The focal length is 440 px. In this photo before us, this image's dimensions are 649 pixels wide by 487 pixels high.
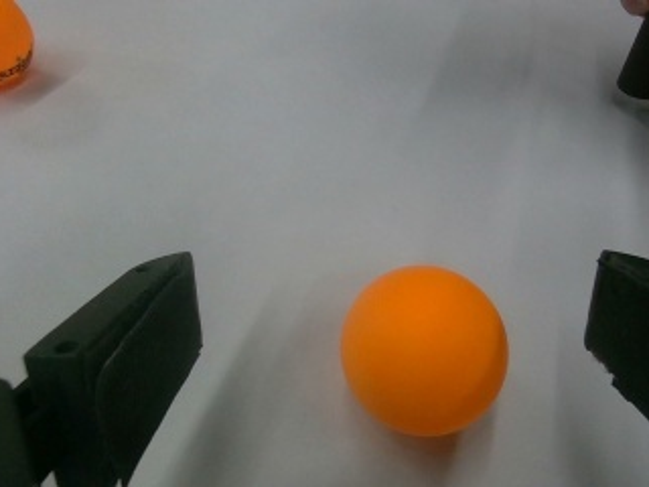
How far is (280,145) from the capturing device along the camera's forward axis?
0.595 feet

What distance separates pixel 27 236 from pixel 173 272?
0.295 feet

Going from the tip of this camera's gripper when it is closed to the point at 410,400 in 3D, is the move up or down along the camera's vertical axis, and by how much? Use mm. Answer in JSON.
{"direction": "down", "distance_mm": 27}

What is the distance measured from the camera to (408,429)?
100 mm

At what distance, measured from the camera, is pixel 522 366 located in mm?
131

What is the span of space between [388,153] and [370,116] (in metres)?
0.03

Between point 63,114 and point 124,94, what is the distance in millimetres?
25

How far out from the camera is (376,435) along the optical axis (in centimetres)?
11.6

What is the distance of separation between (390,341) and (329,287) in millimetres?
49

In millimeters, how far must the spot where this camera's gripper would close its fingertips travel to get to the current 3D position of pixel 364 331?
19

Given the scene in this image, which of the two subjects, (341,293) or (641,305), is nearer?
(641,305)

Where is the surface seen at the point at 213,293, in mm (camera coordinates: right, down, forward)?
(-34, 15, 137)

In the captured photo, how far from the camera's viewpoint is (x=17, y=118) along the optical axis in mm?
178

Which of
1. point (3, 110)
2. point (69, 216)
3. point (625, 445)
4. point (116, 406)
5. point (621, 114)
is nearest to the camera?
point (116, 406)

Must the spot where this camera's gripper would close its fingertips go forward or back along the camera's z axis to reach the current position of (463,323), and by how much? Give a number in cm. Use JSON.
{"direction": "back", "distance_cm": 1.8}

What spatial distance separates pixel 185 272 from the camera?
8.8cm

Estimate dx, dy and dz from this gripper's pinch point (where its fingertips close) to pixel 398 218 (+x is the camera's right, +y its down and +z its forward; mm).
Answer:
(12, -17, 50)

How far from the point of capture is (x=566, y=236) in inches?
6.47

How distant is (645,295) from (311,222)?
0.345ft

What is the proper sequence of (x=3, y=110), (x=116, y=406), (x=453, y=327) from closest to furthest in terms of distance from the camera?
1. (x=116, y=406)
2. (x=453, y=327)
3. (x=3, y=110)

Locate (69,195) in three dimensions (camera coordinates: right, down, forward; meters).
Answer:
(-0.088, -0.017, 0.157)

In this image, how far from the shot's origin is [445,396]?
9.3cm

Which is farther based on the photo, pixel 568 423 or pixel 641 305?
pixel 568 423

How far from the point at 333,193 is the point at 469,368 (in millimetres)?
91

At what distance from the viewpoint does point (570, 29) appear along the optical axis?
10.68 inches

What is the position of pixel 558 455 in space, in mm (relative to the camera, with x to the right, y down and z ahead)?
(64, 58, 116)
